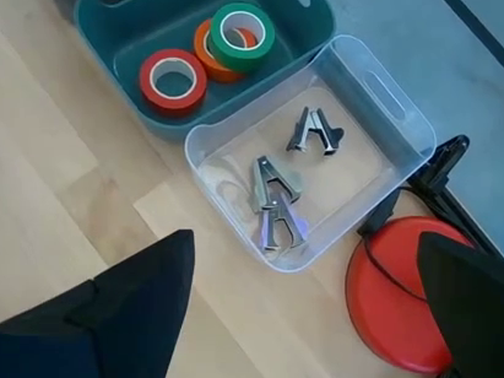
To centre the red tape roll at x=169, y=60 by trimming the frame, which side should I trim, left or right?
right
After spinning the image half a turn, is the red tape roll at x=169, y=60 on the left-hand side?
no
